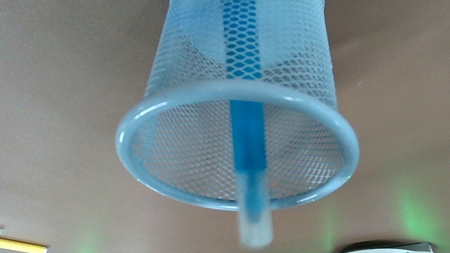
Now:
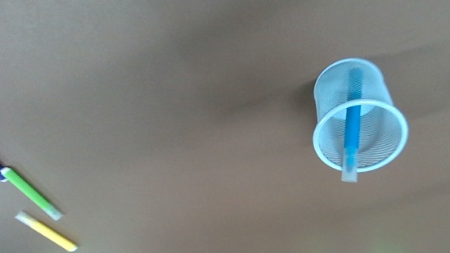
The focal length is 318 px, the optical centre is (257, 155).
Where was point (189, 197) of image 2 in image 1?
[115, 199]
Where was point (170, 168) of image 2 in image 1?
[64, 176]
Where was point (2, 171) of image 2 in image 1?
out of view
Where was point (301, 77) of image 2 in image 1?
[141, 9]
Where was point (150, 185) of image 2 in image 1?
[60, 195]
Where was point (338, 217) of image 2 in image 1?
hidden
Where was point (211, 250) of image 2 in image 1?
[183, 236]
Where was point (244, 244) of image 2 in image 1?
[215, 228]
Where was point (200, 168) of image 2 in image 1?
[100, 170]
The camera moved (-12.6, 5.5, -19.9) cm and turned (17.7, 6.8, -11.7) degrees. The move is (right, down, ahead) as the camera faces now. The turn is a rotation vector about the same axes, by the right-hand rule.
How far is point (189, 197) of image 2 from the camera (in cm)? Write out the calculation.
Match in image 1: (115, 199)
Lens distortion: small
Without the rotation = (115, 199) rotated by (-17.7, -6.8, 11.7) degrees = (34, 273)
Disparity in x = 34 - 189 = -155 px
Pixels from centre = 34 - 257 = -223 px
Depth = (focal length × move right - pixels from centre × move ahead) / disparity = (318 × (-12.6) - (-223) × (-19.9)) / (-155) = (-4006.8 - 4437.7) / (-155) = -8444.5 / (-155) = 54.5 cm
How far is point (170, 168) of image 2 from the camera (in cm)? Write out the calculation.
Match in image 1: (64, 176)
Lens distortion: small
Without the rotation = (64, 176) rotated by (-17.7, -6.8, 11.7) degrees = (-16, 235)
Disparity in x = -16 - 170 = -186 px
Pixels from centre = -16 - 257 = -273 px
Depth = (focal length × move right - pixels from centre × move ahead) / disparity = (318 × (-12.6) - (-273) × (-19.9)) / (-186) = (-4006.8 - 5432.7) / (-186) = -9439.5 / (-186) = 50.8 cm
